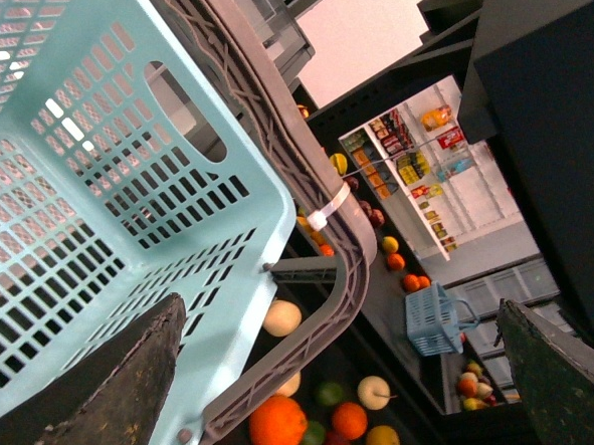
farther from camera: the spot at 83,440 than the spot at 92,87? (Y/N)

N.

The spot at 160,43 closer than the spot at 216,233? (Y/N)

Y.

Which one is farther, camera-wise: the spot at 207,330 or the spot at 248,215?

The spot at 248,215 is the more distant one.

What distance separates the spot at 9,259 from the camera?

It's 34.4 centimetres away.

Length of the straight line joining the spot at 83,440 and the spot at 216,233?

Estimated: 36.1 centimetres.

